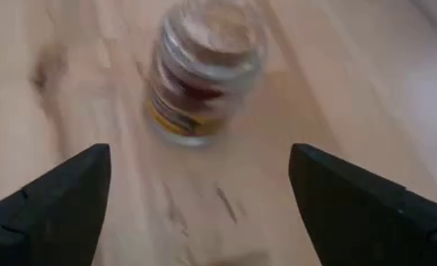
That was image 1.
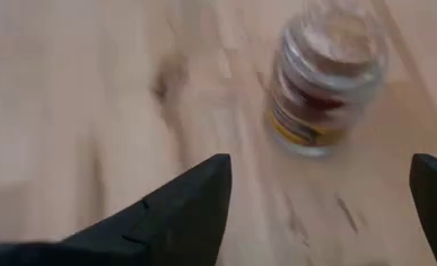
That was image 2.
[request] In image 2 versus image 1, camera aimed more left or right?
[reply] left
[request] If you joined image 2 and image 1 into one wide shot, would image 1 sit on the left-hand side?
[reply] no
